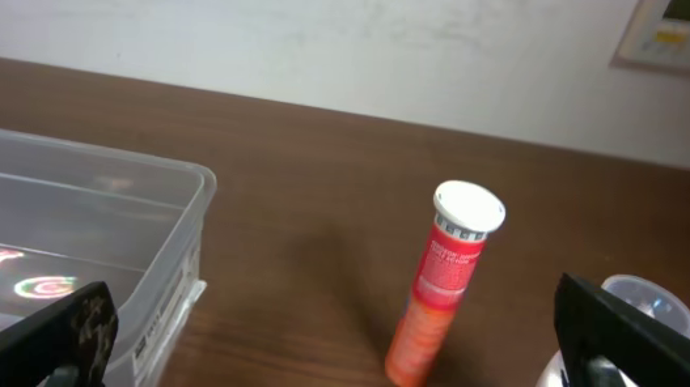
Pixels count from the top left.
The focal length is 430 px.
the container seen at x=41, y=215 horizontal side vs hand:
left
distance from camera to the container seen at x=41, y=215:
297 mm
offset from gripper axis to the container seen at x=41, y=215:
197 mm left, 94 mm down
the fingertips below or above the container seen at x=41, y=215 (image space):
below
